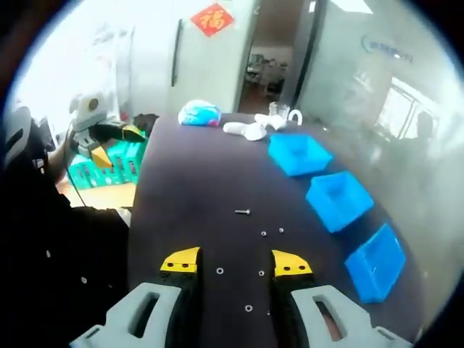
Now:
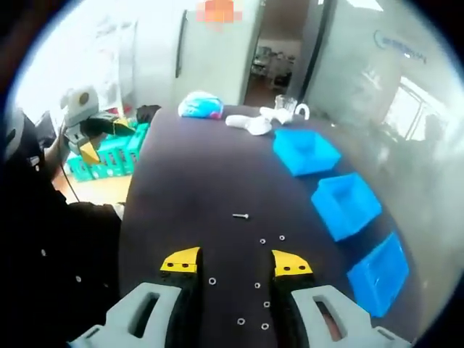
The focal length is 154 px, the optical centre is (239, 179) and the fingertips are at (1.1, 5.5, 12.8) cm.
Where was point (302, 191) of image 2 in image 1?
[297, 190]
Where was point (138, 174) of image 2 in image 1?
[143, 177]
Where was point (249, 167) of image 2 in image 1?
[246, 169]
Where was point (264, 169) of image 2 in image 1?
[261, 171]
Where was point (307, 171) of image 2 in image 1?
[300, 171]
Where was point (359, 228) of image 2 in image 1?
[352, 219]
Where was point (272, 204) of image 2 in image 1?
[270, 202]
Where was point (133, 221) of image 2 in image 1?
[141, 223]
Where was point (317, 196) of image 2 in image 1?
[311, 193]
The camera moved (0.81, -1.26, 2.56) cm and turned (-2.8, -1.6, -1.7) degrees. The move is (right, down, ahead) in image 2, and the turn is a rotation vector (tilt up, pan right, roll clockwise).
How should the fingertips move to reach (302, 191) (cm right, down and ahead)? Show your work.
Same point in image 1: (297, 190)
Lens distortion: small
With the camera's turn undone = (297, 190) rotated by (2.8, 1.6, 1.7) degrees = (302, 184)
Parallax in y = 184 - 191 = -7 px, too small to triangulate
Estimated depth ~ 30.9 cm
Right of the camera ~ 13.4 cm
Down from the camera ~ 2.5 cm
Offset = (right, down, depth) - fingertips = (13.4, 2.5, 30.9) - (1.1, 5.5, 12.8) = (12.3, -3.0, 18.1) cm
Between the fingers? no
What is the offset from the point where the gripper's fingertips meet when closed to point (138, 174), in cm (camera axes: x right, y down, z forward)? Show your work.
Same point in image 1: (143, 177)
Lens distortion: too large to triangulate
Estimated depth ~ 26.4 cm
Right of the camera ~ -20.7 cm
Down from the camera ~ -1.0 cm
Offset = (right, down, depth) - fingertips = (-20.7, -1.0, 26.4) - (1.1, 5.5, 12.8) = (-21.8, -6.5, 13.6) cm
Between the fingers? no
